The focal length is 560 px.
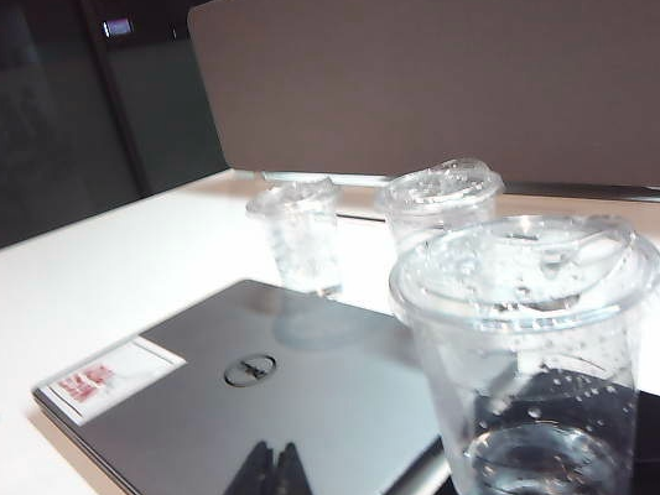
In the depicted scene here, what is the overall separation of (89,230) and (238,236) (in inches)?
15.45

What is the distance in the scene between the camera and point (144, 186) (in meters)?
3.150

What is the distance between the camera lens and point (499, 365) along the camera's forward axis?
0.619ft

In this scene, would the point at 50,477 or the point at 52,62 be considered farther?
the point at 52,62

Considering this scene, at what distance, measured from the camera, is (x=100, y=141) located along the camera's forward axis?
117.16 inches

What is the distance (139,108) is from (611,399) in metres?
3.206

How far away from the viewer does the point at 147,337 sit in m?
0.528

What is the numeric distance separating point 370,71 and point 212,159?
2723mm

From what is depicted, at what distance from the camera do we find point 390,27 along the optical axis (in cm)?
75.9

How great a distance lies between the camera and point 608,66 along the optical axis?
59.0 centimetres

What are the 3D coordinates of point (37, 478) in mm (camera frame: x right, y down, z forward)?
(-202, 160, 392)

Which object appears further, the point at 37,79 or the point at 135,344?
the point at 37,79

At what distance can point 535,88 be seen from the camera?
656mm

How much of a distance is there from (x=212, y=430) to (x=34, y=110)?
112.10 inches

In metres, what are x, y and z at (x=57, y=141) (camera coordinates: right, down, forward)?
(-1.365, -0.531, 2.842)

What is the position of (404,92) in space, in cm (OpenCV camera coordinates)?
(10.4, -21.8, 79.2)

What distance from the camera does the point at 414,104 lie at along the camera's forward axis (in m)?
0.788

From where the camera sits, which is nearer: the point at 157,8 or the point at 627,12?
the point at 627,12

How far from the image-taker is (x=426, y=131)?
0.794m

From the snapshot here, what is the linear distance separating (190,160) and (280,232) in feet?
9.653

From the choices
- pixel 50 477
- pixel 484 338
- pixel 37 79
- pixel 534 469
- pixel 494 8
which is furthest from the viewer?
pixel 37 79

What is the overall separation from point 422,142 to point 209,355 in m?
0.477

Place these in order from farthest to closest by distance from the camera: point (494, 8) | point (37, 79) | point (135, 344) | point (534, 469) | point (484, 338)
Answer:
point (37, 79)
point (494, 8)
point (135, 344)
point (534, 469)
point (484, 338)
